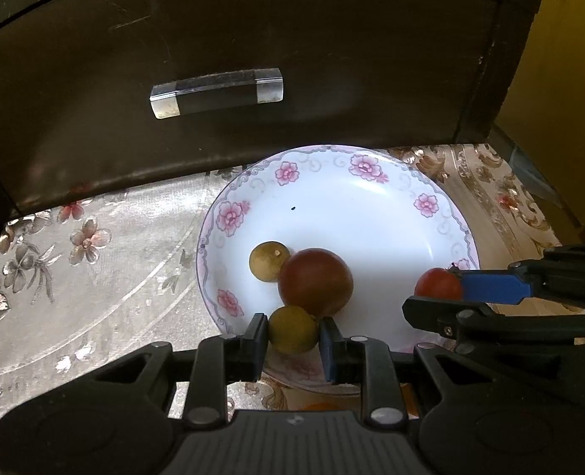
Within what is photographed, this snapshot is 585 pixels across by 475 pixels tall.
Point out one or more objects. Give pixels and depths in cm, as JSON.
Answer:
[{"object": "metal handle", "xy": [216, 94], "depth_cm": 18.7}, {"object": "large dark red fruit", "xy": [316, 282], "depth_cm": 16.3}, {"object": "small yellow-green fruit", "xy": [268, 261], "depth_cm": 18.8}, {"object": "white plate", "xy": [375, 219], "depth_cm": 23.2}]

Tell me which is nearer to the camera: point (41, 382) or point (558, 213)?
point (41, 382)

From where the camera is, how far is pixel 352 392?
5.60 inches

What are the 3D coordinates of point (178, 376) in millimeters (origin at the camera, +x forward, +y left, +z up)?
(91, 38, -46)

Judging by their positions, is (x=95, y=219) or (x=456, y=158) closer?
(x=95, y=219)

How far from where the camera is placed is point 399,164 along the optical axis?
0.751ft

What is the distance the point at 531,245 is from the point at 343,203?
184 millimetres

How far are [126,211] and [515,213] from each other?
0.354m

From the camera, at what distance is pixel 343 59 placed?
0.199 meters

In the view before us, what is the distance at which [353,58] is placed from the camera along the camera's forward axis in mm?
200

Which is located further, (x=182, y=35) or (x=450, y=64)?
(x=450, y=64)

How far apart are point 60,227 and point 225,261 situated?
6.64 inches

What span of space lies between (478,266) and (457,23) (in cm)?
18.9

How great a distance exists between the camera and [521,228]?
0.236 metres

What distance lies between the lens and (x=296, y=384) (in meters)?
0.140

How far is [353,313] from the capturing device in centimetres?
19.2

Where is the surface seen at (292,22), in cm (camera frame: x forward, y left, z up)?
(17.1, 0.0, 14.3)

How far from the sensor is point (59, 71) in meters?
0.149
